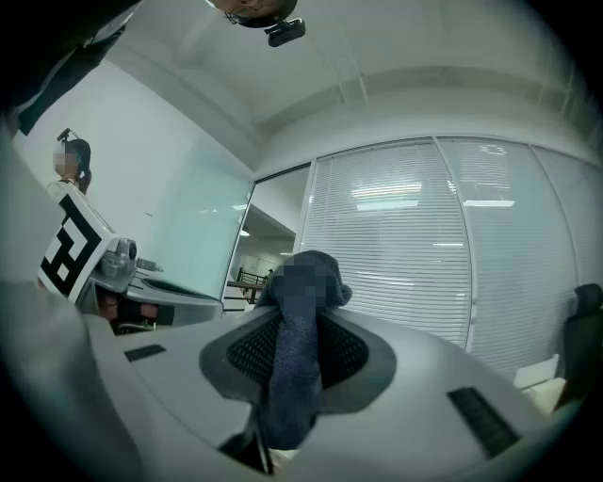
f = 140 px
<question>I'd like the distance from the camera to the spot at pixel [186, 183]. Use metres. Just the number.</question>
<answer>1.128</answer>
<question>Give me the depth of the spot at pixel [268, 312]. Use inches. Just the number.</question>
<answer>3.6</answer>
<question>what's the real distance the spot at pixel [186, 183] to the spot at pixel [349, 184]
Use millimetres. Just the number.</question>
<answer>1534</answer>
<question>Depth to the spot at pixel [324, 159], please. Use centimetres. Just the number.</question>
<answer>128.0</answer>
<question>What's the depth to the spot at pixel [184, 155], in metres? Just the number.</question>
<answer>1.073</answer>
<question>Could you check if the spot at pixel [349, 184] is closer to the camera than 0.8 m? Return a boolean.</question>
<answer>False</answer>
